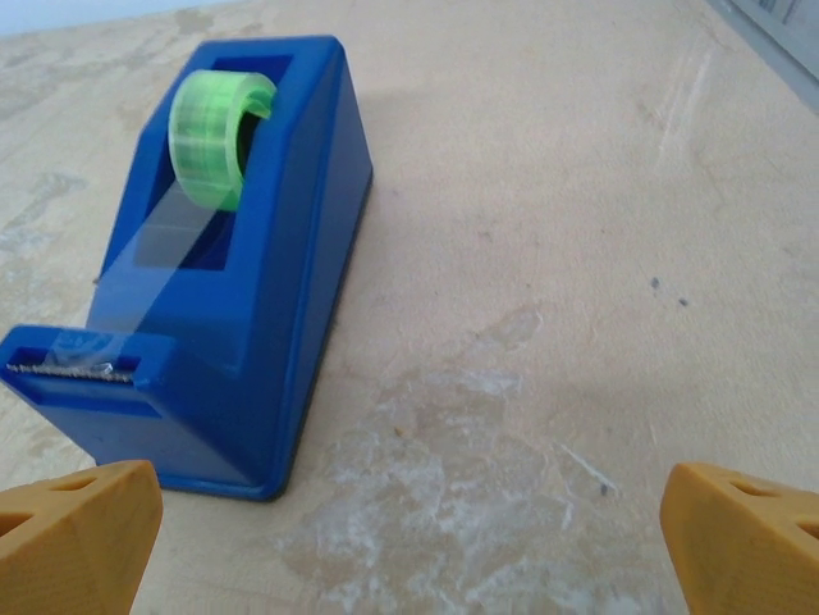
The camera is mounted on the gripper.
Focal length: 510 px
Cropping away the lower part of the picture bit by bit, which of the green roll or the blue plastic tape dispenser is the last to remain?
the green roll
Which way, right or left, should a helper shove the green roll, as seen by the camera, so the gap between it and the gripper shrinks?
right
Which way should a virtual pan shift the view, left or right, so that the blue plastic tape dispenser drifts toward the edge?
right
